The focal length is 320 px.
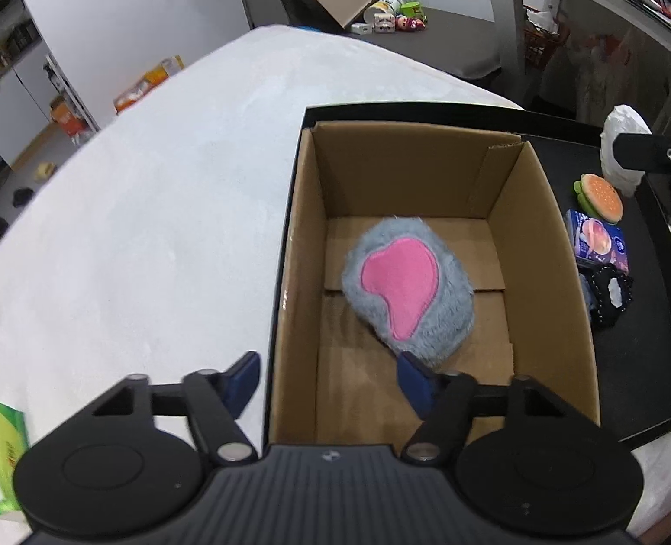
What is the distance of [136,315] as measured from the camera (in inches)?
10.23

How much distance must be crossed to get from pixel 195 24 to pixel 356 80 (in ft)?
4.261

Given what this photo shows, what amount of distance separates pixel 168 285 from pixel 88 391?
13.9 centimetres

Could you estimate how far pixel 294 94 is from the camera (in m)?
0.392

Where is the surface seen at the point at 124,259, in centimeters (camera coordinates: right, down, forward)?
(-22.8, -1.5, 29.4)

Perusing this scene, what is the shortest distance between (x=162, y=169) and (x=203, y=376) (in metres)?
0.359

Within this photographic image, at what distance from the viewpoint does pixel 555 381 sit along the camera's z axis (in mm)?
145

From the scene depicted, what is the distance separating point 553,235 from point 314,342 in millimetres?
163

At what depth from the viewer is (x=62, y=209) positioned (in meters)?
0.364

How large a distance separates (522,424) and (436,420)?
2.3cm

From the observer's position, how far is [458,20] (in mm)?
593

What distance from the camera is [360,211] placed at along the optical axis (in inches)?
10.36

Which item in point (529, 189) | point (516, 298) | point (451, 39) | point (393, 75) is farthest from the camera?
point (451, 39)

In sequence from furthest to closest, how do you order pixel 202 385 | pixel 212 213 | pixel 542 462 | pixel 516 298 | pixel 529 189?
pixel 212 213 → pixel 516 298 → pixel 529 189 → pixel 202 385 → pixel 542 462

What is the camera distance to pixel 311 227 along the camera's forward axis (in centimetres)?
19.5

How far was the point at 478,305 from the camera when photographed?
0.226 meters

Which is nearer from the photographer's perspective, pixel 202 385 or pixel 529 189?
pixel 202 385

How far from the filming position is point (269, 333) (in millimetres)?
239

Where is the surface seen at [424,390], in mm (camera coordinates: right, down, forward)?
(31, 41, 103)

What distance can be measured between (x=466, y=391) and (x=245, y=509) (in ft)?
0.228

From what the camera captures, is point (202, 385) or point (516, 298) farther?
point (516, 298)

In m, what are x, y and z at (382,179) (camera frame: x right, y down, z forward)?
(0.034, -0.068, 0.228)

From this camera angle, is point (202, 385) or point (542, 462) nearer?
point (542, 462)
